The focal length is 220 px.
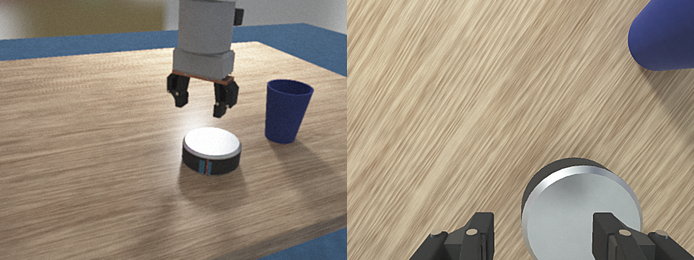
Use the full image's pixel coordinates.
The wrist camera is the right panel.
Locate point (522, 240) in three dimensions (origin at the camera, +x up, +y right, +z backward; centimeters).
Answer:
(-9.5, 0.2, -18.8)

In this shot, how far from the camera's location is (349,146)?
7.14 inches

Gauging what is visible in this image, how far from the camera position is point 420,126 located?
180 millimetres

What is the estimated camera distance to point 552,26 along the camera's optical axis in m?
0.172

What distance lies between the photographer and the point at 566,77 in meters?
0.176

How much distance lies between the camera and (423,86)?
0.177 m

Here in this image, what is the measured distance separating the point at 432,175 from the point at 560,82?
12.9cm

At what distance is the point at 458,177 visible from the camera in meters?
0.184

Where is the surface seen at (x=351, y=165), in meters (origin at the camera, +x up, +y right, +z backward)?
(-0.029, -0.140, -0.183)

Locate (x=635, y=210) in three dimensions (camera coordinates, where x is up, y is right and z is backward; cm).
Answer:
(-5.4, 7.7, -14.9)

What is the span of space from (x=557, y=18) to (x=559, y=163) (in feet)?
0.364

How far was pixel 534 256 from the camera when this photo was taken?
0.505 feet

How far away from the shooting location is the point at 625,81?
6.93 inches

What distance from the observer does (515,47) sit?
0.570 feet
